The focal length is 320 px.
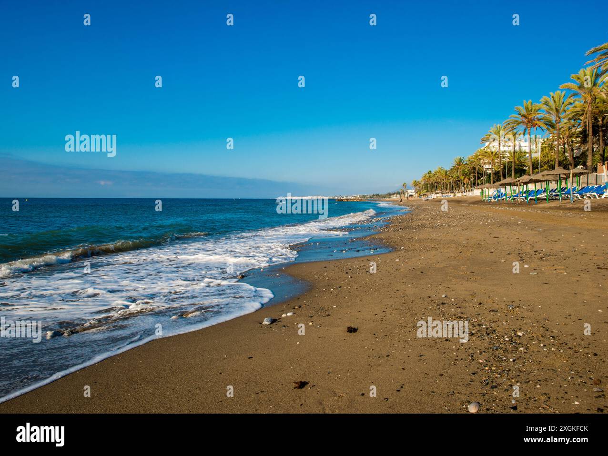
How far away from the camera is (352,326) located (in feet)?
19.3

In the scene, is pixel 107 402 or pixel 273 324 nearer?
pixel 107 402

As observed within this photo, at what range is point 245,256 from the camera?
15.6 m

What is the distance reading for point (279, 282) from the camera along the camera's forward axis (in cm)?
1014

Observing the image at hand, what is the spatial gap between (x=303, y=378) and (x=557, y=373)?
3041mm

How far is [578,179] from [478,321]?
43.0 meters

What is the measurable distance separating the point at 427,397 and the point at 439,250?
10.5 m

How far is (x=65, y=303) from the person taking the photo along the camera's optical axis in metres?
8.23

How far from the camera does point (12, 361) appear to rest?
4889 mm

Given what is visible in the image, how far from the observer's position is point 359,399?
363 centimetres

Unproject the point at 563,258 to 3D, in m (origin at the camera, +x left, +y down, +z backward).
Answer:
(-7.51, 0.90, -9.37)

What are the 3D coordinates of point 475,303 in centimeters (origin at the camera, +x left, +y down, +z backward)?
(-346, 153, -653)

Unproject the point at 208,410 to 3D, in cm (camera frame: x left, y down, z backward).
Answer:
(106, 202, -356)

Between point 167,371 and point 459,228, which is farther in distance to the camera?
point 459,228

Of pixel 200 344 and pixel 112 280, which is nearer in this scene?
pixel 200 344

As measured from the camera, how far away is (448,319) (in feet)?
19.1

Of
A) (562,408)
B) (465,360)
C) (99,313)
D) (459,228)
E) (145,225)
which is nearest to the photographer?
(562,408)

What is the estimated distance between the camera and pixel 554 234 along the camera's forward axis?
1380cm

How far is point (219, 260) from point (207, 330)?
8.67 metres

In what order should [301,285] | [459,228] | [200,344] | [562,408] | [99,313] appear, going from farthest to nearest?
[459,228] > [301,285] > [99,313] > [200,344] > [562,408]

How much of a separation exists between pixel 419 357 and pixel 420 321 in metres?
1.37

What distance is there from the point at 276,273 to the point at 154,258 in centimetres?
721

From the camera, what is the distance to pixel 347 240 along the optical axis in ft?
67.1
